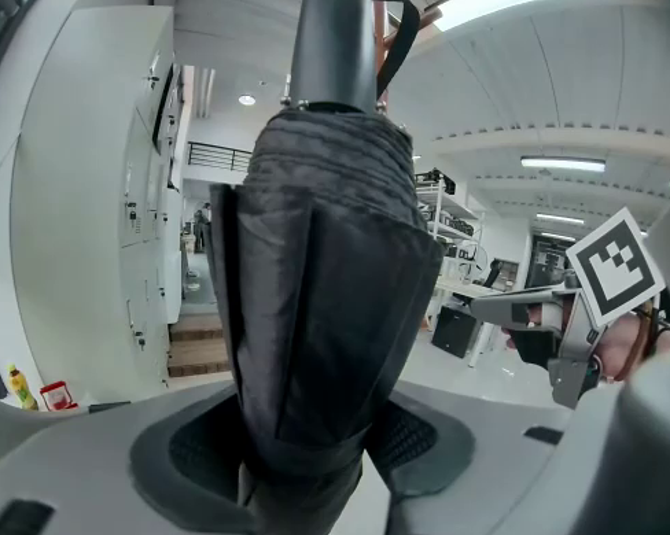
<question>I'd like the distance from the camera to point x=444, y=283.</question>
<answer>about 226.1 cm</answer>
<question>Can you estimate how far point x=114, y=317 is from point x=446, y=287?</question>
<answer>about 254.7 cm</answer>
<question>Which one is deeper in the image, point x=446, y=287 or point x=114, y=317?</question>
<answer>point x=446, y=287</answer>
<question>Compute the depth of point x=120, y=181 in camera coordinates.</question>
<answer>about 38.1 cm</answer>
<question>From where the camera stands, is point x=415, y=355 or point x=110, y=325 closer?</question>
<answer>point x=110, y=325</answer>
